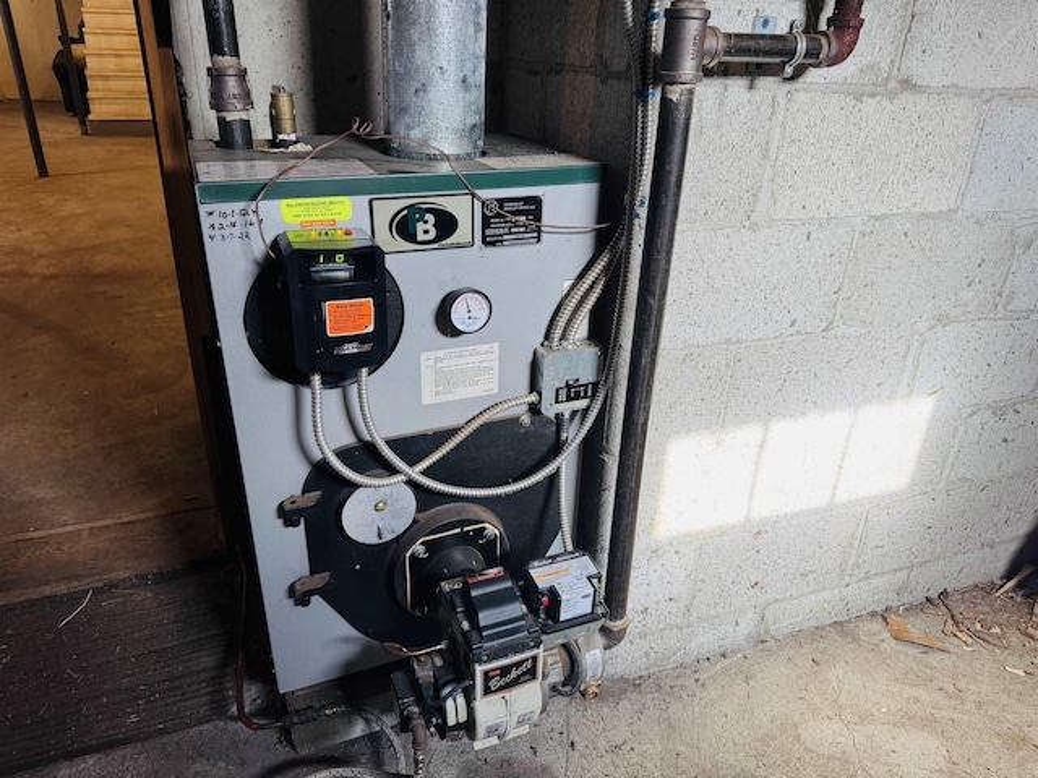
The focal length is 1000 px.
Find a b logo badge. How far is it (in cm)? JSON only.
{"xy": [424, 224], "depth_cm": 152.0}
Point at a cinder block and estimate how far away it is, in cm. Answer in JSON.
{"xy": [871, 154], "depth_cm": 175.9}
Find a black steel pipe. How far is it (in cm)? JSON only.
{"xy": [766, 47], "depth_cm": 152.5}
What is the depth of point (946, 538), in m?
2.311
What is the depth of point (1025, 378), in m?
2.158
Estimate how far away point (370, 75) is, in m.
1.983
